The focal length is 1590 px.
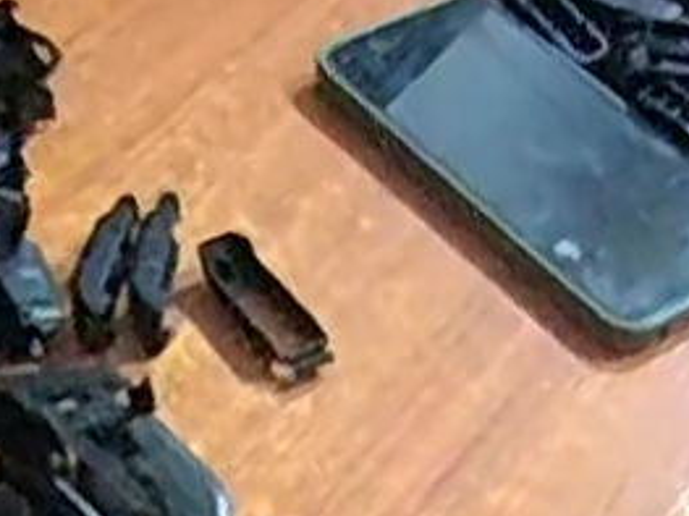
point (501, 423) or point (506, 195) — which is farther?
point (506, 195)

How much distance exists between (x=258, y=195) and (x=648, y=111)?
137 millimetres

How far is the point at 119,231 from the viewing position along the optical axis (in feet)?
1.62

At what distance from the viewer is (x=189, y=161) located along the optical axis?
21.08 inches

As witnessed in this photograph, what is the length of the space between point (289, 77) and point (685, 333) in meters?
0.17

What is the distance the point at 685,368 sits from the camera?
47.6cm

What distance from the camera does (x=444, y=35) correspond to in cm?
54.7

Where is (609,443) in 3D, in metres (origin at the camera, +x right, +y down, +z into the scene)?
(0.075, 0.053, 0.448)

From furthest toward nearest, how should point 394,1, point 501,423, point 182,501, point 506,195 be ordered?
point 394,1, point 506,195, point 501,423, point 182,501

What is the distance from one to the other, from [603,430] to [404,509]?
2.53 inches

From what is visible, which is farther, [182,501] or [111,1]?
[111,1]

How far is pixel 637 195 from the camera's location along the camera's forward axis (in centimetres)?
50.8

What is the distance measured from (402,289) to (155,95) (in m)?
0.12

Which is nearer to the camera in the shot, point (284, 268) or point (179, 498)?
point (179, 498)

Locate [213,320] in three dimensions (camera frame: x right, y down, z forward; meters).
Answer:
(-0.039, 0.019, 0.477)

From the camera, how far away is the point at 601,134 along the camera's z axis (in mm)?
527

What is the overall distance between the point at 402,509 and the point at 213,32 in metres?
0.23

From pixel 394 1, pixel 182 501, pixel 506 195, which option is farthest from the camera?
pixel 394 1

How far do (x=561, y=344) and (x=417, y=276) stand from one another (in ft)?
0.17

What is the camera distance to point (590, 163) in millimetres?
513

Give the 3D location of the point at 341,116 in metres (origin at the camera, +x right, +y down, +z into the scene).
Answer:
(-0.001, -0.048, 0.547)

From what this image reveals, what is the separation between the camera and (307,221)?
0.52m

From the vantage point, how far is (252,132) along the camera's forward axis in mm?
546
